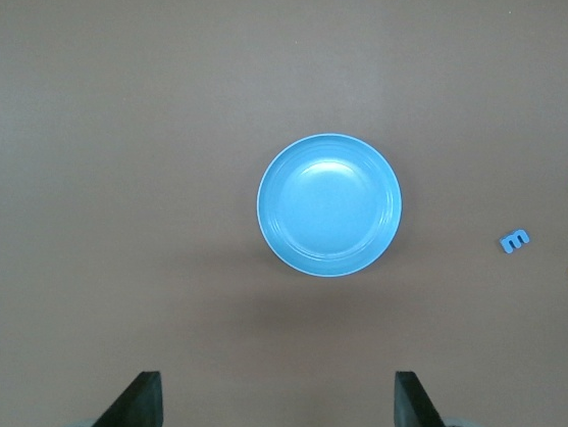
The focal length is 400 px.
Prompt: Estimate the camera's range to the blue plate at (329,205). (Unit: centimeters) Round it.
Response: 56 cm

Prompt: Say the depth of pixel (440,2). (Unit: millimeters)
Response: 519 mm

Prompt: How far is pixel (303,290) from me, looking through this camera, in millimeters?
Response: 580 mm

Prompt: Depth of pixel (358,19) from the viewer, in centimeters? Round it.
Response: 53 cm

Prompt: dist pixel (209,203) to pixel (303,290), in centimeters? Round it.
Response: 19 cm

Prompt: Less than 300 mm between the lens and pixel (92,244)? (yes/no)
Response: no

